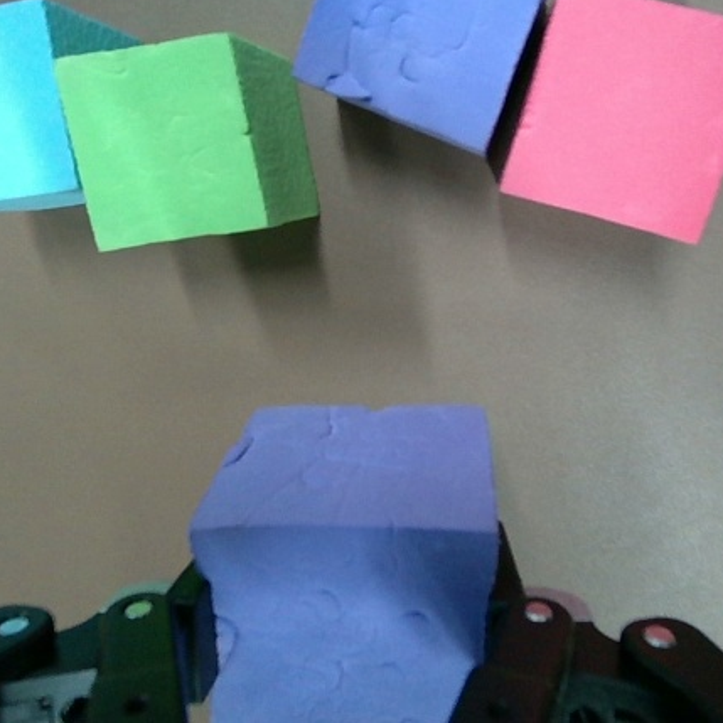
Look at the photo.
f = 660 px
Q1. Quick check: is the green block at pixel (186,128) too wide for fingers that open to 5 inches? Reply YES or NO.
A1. NO.

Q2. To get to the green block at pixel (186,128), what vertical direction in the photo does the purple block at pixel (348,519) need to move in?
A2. Up.

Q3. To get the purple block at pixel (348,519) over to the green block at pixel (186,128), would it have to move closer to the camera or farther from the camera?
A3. Farther.

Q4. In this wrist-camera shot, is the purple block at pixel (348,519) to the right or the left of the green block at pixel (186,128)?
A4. Right.

